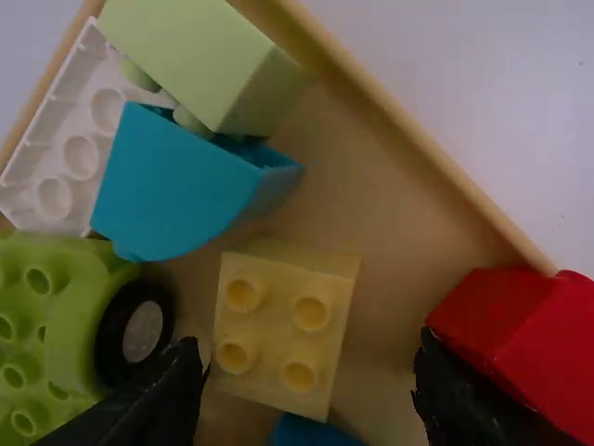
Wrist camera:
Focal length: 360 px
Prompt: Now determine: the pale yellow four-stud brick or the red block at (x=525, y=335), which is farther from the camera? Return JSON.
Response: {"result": "pale yellow four-stud brick"}

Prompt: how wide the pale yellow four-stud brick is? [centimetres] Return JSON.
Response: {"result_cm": 3.2}

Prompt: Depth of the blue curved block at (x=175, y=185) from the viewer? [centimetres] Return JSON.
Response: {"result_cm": 7.4}

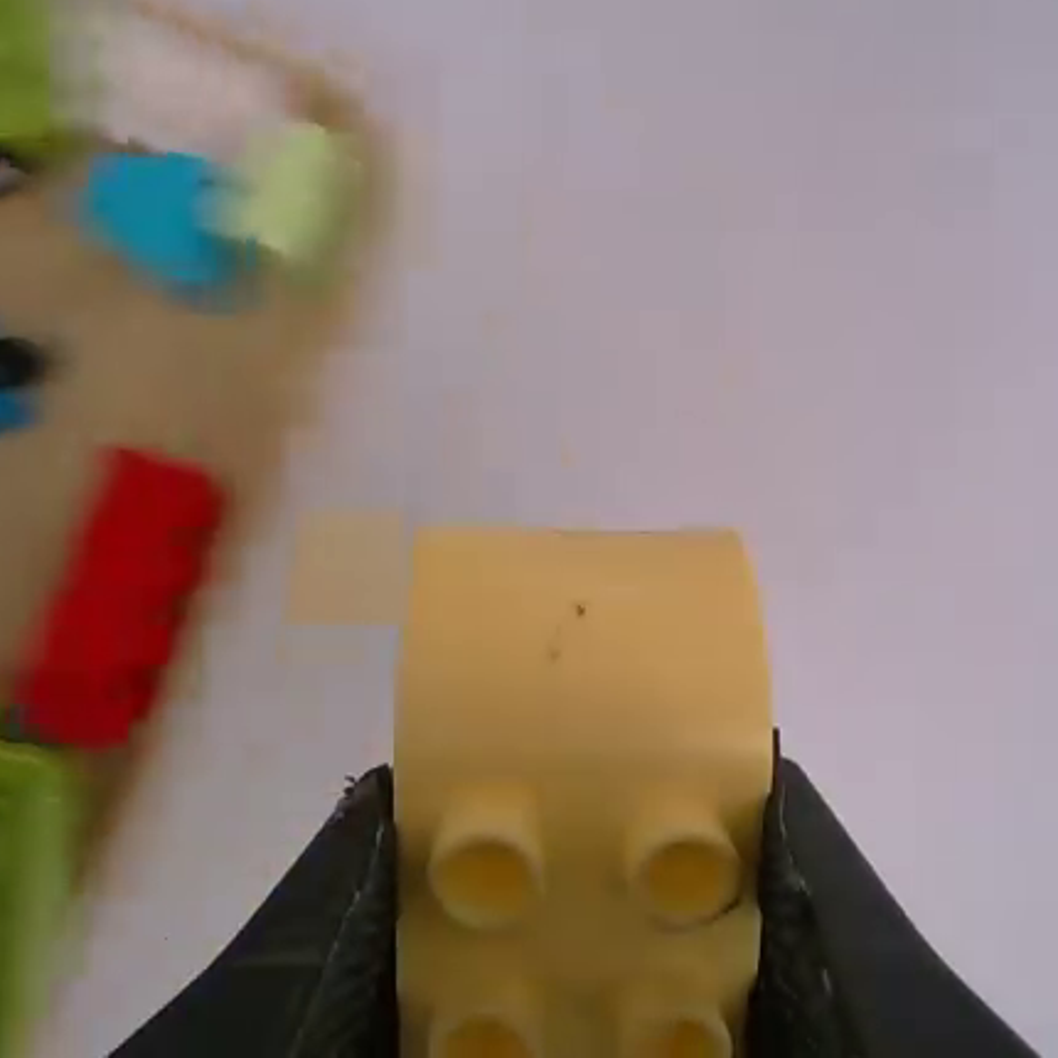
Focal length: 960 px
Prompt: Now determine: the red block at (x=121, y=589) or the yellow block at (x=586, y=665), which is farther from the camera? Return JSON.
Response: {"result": "red block"}

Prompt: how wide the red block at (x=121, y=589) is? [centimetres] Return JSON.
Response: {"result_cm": 2.9}

